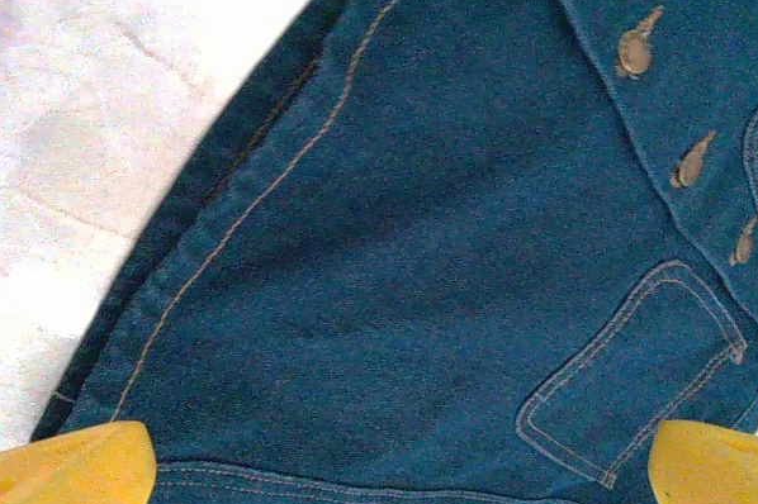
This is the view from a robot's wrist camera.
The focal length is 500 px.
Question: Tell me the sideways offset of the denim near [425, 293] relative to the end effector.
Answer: For the denim near [425, 293]: 1.1 cm right.

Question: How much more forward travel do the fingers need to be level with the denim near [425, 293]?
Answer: 11.1 cm in the pointing direction.

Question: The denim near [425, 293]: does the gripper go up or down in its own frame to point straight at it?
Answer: It's down in the gripper's frame.

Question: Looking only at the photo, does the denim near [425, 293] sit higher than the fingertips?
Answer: Yes.

